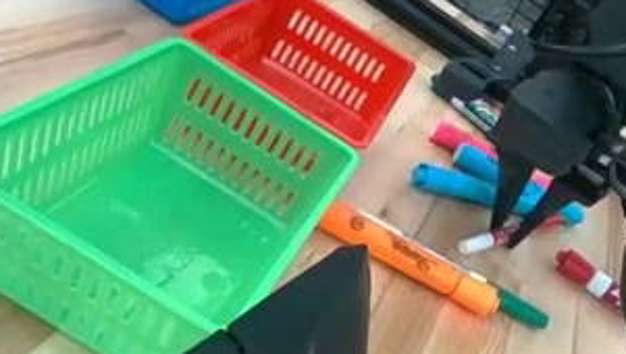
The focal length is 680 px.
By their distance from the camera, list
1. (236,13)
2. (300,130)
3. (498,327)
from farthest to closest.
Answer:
1. (236,13)
2. (498,327)
3. (300,130)

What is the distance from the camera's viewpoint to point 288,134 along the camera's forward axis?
1.153 ft

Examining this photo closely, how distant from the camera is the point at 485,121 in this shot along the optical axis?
59.1 cm

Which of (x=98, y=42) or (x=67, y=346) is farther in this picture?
(x=98, y=42)

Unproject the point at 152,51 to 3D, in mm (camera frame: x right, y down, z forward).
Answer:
(-73, -59, 333)

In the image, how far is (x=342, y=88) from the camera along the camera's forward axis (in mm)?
497

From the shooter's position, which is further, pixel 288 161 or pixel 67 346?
pixel 288 161

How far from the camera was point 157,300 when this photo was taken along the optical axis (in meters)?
0.225

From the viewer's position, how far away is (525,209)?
1.566ft

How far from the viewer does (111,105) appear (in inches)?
12.63

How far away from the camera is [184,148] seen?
1.217ft

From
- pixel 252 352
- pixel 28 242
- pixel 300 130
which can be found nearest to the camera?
pixel 252 352

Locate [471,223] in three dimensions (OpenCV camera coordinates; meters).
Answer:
(0.111, 0.033, 0.463)

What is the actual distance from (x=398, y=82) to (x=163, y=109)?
0.178 meters

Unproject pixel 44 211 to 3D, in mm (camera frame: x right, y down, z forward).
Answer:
(-110, 14, 307)

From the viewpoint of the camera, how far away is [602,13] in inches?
12.34

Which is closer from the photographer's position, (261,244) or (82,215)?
(82,215)

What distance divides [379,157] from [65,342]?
26.0 cm

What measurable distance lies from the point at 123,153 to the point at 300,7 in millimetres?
193

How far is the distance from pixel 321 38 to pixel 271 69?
4.2 cm

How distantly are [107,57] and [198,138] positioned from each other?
0.315ft

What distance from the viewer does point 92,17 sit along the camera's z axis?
44.8 cm

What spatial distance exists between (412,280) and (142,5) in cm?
26.6
